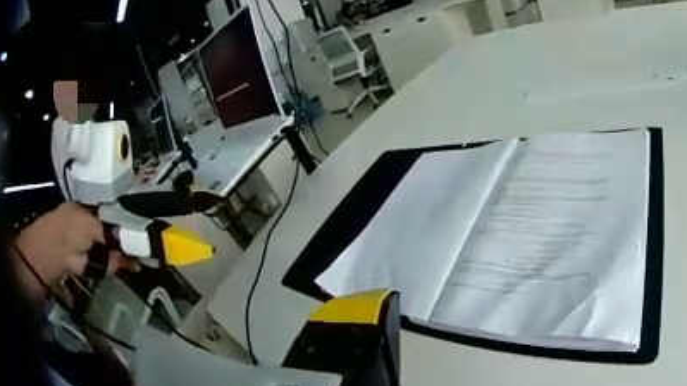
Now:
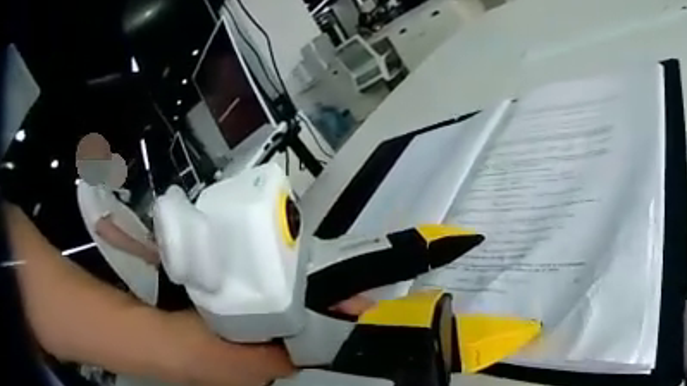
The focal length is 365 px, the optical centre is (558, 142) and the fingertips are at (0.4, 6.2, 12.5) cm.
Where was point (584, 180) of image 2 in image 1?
[587, 217]
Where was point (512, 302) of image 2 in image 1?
[534, 300]
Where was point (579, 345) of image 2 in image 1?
[589, 327]
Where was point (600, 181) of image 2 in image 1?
[600, 220]
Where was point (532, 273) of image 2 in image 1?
[549, 280]
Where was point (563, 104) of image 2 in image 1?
[567, 153]
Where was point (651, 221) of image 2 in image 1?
[638, 249]
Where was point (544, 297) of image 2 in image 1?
[559, 296]
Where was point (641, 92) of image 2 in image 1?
[631, 153]
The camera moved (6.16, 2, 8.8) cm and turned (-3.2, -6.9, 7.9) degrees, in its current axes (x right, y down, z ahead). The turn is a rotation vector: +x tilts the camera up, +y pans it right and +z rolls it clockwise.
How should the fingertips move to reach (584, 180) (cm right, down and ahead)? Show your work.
Match in image 1: (587, 217)
Lens distortion: small
Corrected for the turn = (587, 217) rotated by (3.2, 6.9, -7.9) degrees = (640, 189)
Parallax in x = 640 − 584 = 56 px
Pixels from centre = 640 − 558 = 82 px
Depth = (focal length × move right − pixels from centre × move ahead) ÷ parallax = (365 × 6.16 − 82 × 8.8) ÷ 56 = (2248.4 − 721.6) ÷ 56 = 1526.8 ÷ 56 = 27.3 cm
Right of the camera = (x − centre x) × depth ÷ focal length = (584 − 558) × 27.3 ÷ 365 = 1.9 cm
Down from the camera = (y − centre y) × depth ÷ focal length = (180 − 142) × 27.3 ÷ 365 = 2.8 cm
Offset = (right, down, depth) − fingertips = (1.9, 2.8, 27.3) − (0.4, 6.2, 12.5) = (1.5, -3.4, 14.8) cm
Would the fingertips close on that exact spot? no
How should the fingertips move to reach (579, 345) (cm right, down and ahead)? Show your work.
Match in image 1: (589, 327)
Lens distortion: too large to triangulate
Depth ≈ 16.0 cm
Right of the camera ≈ 1.0 cm
Down from the camera ≈ 10.0 cm
Offset = (right, down, depth) − fingertips = (1.0, 10.0, 16.0) − (0.4, 6.2, 12.5) = (0.6, 3.8, 3.5) cm
Would the fingertips close on that exact spot? no
